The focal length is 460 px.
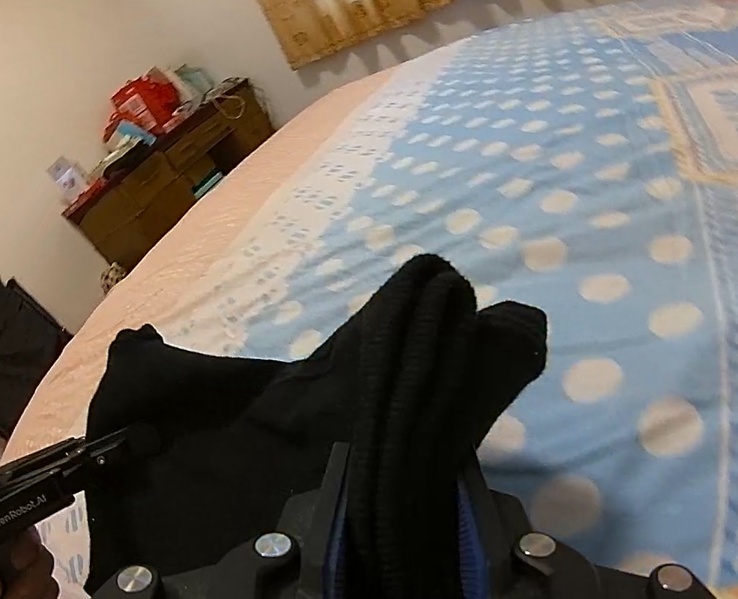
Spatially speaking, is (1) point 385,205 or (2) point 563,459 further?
(1) point 385,205

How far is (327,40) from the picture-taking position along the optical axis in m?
2.161

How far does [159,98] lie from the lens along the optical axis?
2.312 m

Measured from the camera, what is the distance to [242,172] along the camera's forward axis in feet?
3.524

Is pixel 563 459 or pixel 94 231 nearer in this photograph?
pixel 563 459

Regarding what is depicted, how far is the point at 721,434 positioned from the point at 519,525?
144 millimetres

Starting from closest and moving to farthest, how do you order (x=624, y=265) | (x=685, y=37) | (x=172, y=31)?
1. (x=624, y=265)
2. (x=685, y=37)
3. (x=172, y=31)

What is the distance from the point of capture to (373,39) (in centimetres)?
214.4

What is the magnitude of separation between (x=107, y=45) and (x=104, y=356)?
266.1 centimetres

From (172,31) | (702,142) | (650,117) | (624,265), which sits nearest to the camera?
(624,265)

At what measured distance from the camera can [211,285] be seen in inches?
22.66

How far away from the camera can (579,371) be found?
8.71 inches

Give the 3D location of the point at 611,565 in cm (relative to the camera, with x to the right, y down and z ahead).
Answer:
(9.4, 10.2, 13.9)

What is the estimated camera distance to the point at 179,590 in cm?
6.3

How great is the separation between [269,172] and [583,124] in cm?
64.4

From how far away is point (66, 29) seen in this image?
1974 mm

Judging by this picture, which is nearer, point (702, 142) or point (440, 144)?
point (702, 142)

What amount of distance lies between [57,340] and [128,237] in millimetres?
607

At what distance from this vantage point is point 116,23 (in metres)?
2.248

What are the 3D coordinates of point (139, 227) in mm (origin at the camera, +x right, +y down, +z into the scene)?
(-1075, -352, 1959)

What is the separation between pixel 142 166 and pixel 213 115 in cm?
56.3

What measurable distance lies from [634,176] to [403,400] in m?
0.330

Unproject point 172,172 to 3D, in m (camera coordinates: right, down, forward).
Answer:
(-0.956, -0.631, 2.046)
